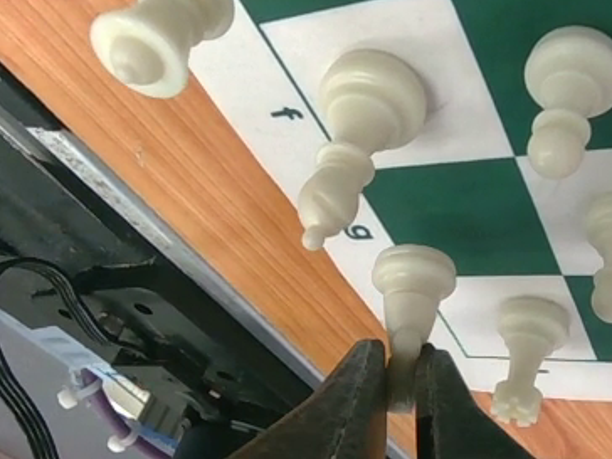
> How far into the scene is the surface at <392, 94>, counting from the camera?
126 mm
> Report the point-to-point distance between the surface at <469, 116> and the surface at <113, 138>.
91 mm
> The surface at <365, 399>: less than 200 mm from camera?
yes
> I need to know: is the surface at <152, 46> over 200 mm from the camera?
no
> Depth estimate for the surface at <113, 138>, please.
183 mm
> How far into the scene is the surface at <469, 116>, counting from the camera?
131 mm
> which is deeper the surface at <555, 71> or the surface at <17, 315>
the surface at <17, 315>
